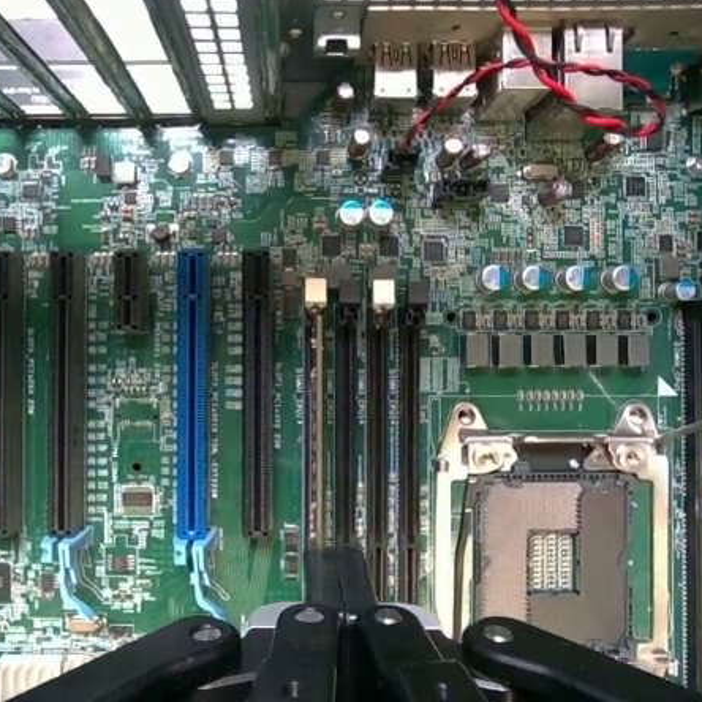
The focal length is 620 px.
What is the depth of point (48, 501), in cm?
19.9
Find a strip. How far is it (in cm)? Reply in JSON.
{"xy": [260, 318], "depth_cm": 20.0}
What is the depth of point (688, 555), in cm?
20.2
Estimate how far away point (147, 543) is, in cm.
20.3
